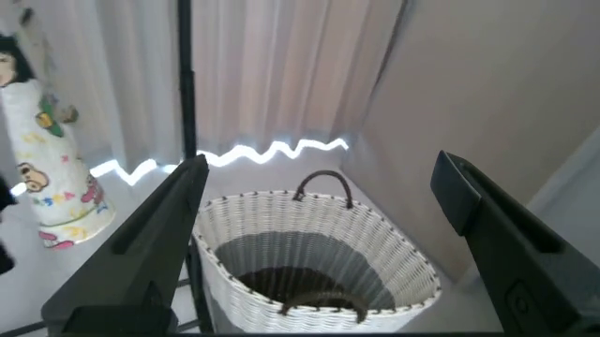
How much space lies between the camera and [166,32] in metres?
1.039

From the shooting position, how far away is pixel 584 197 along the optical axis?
87.2 cm

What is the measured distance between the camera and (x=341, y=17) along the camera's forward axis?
1.279m

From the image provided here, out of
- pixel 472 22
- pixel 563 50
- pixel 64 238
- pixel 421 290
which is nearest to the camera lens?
pixel 64 238

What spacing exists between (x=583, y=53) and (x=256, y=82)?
1.075 meters

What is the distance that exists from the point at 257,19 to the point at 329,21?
1.053ft

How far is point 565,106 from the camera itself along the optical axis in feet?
2.786

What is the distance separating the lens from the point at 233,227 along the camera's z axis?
78.1 centimetres

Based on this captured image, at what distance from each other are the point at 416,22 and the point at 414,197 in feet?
2.410

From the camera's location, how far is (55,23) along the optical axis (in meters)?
0.908

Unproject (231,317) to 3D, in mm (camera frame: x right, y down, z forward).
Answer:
(-137, 311, 613)

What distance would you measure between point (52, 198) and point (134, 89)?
0.906m

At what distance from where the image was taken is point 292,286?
0.932 m

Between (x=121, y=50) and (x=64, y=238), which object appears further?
(x=121, y=50)

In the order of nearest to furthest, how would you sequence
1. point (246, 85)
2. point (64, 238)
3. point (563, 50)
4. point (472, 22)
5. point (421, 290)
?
point (64, 238), point (421, 290), point (563, 50), point (472, 22), point (246, 85)

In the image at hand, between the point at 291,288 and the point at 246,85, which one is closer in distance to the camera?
the point at 291,288

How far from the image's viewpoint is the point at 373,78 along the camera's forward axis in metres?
1.577

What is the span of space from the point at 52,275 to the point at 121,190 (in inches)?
15.52

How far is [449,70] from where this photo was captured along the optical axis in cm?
114.3

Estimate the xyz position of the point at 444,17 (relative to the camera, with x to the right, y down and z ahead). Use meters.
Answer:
(0.555, -0.563, 1.140)

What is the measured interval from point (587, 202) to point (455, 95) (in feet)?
1.717

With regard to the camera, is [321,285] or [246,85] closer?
[321,285]

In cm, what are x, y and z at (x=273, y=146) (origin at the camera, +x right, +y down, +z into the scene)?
(-13.3, -10.4, 161.6)
